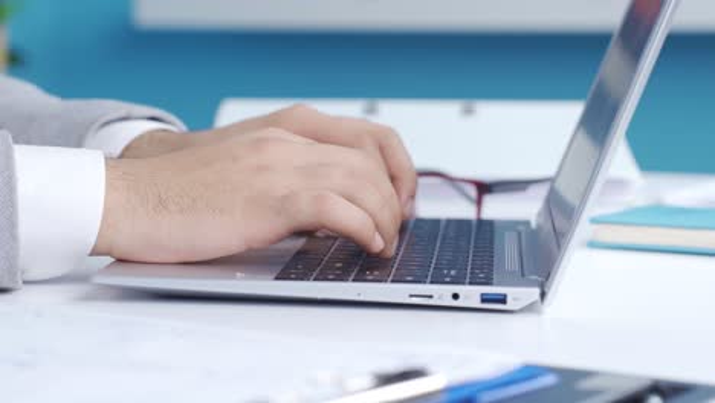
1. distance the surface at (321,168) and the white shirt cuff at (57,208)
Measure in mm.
140 mm
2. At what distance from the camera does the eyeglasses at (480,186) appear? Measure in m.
1.256 m
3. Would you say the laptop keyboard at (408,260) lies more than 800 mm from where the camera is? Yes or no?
yes
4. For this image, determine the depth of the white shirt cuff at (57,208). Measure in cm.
96.9 cm
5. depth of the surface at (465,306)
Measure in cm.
92.4 cm
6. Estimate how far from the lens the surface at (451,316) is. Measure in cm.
91.5 cm
